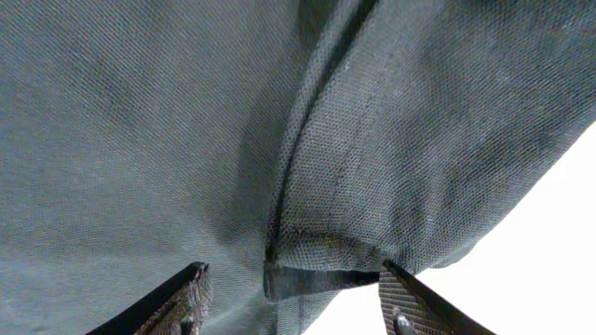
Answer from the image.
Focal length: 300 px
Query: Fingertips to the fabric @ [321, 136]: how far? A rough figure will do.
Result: 5 cm
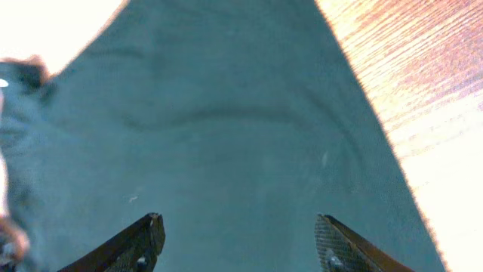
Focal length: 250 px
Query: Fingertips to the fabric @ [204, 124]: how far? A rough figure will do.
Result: 17 cm
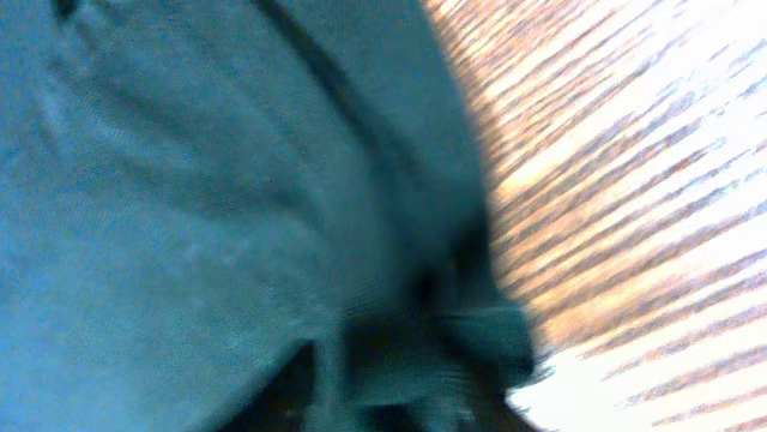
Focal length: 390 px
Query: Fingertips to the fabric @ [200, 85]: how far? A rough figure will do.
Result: 8 cm
